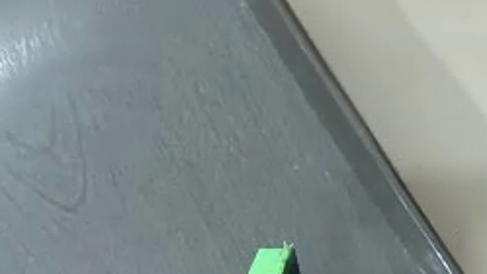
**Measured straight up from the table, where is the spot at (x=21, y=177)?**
About 0.0 cm.

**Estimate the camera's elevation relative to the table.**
About 25.5 cm.

